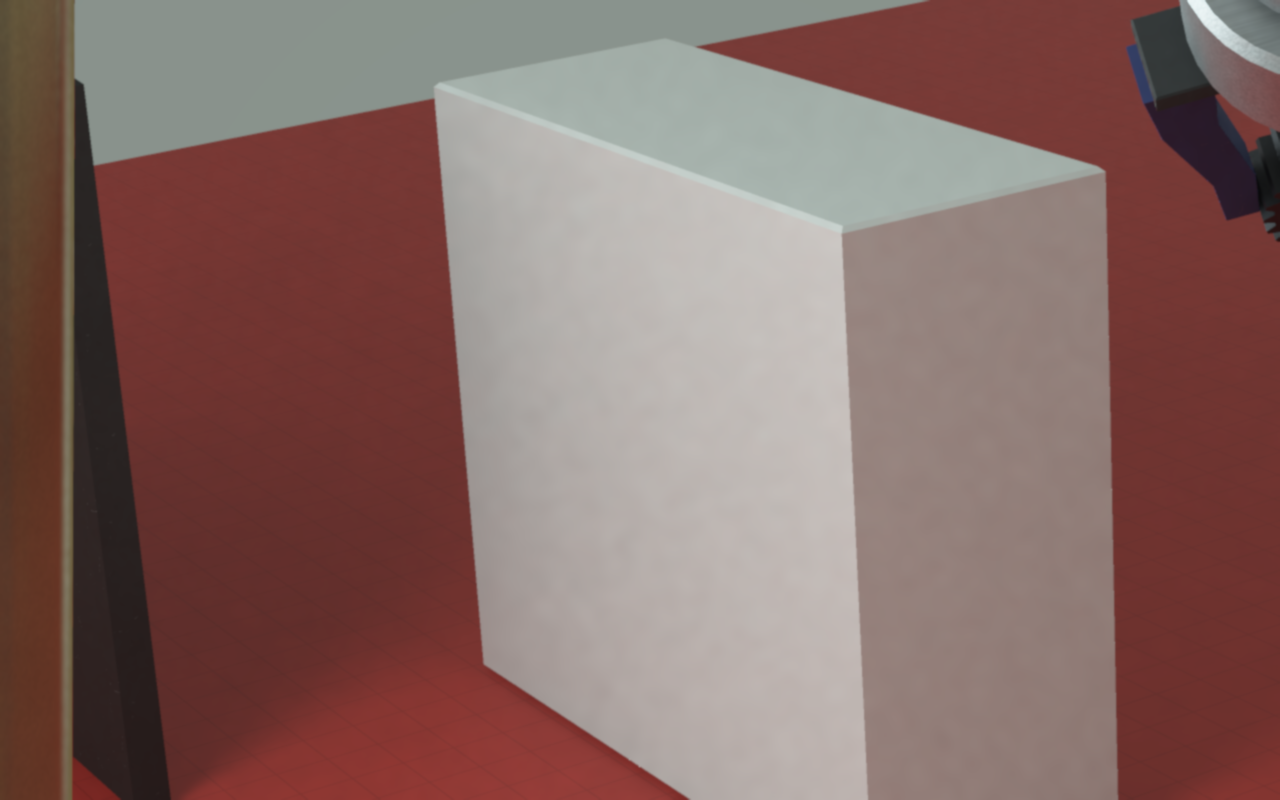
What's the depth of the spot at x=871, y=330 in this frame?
233cm.

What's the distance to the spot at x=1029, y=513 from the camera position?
245cm.

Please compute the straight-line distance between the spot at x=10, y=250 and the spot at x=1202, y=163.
44cm.

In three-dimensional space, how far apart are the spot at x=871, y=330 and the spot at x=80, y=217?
66cm.

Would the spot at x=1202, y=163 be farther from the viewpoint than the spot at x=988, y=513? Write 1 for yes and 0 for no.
0

